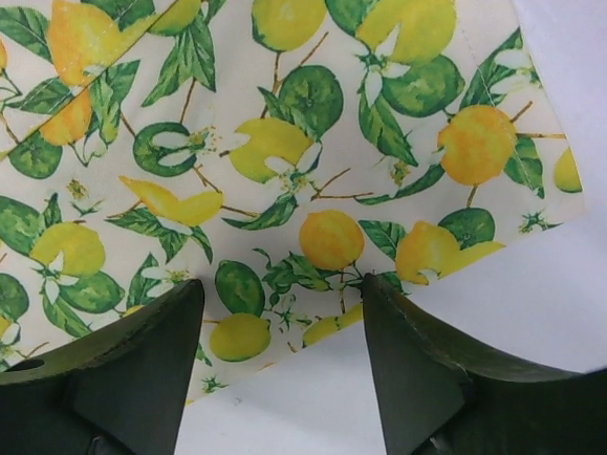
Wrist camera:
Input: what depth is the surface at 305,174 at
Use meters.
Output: 0.129
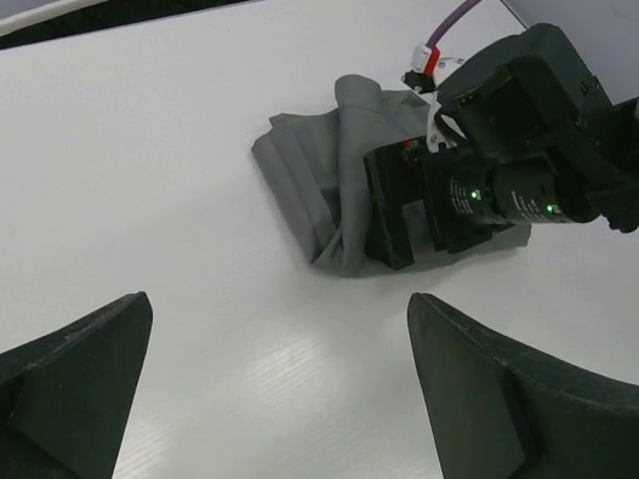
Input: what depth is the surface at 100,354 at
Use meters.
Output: 0.111
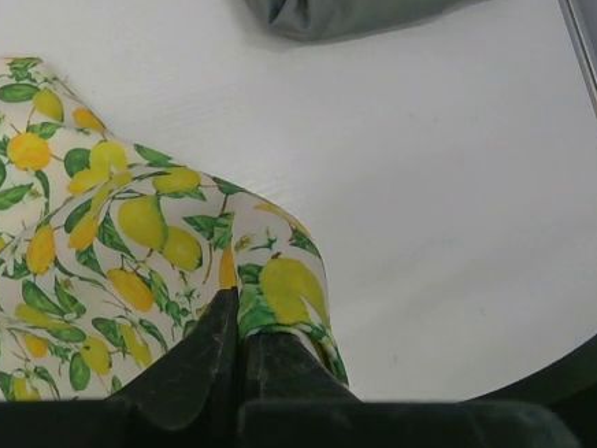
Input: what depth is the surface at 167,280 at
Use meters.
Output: 0.190
